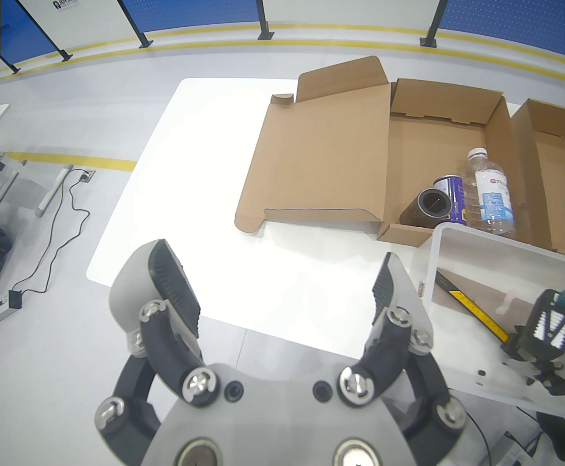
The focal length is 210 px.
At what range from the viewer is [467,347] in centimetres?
30.4

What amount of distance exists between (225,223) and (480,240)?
1.358ft

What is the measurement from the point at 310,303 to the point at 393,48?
93.08 inches

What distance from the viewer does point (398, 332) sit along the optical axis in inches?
3.03

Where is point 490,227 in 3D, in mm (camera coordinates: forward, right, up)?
(299, 319, 23)

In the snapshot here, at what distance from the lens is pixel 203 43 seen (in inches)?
81.15

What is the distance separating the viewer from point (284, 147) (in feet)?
1.471

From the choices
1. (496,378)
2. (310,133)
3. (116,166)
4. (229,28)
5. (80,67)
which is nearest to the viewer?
(496,378)

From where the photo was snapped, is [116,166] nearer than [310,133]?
No

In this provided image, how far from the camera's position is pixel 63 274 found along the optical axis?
4.426 feet

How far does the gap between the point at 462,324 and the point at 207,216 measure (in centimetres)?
48.9

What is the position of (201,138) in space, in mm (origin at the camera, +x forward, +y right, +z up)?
(512, -189, 255)

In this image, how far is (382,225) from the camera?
33.1 cm

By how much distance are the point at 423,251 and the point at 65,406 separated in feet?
6.286

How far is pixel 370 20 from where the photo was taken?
1701mm

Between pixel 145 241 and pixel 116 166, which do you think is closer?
pixel 145 241

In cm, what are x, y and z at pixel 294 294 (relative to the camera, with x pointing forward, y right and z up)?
(36.7, 2.7, -9.1)

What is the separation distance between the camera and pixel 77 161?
5.578ft

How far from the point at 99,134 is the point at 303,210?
7.746ft

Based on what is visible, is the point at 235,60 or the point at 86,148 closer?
the point at 86,148

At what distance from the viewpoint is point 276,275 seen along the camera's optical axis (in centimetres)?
38.2

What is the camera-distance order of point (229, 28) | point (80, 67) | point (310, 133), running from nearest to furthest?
1. point (310, 133)
2. point (229, 28)
3. point (80, 67)

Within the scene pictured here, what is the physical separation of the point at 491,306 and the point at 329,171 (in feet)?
1.141
